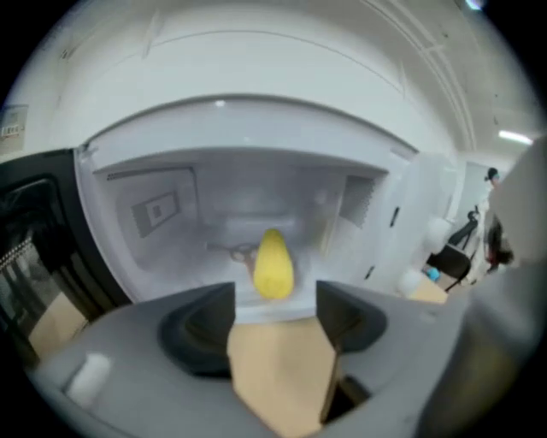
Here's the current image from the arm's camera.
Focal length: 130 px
**Question:** distance the corn at 274,263 and pixel 342,125
Give it in cm.
**Answer:** 14.4

**Question:** What is the depth value of the corn at 274,263 in cm?
**Answer:** 14.3

**Question:** How far would I have to move to get from pixel 160,251 to pixel 253,245 in a straight line in cm?
**Answer:** 17.9

**Question:** Which is further off, pixel 342,125 or pixel 372,233?
**Answer:** pixel 372,233

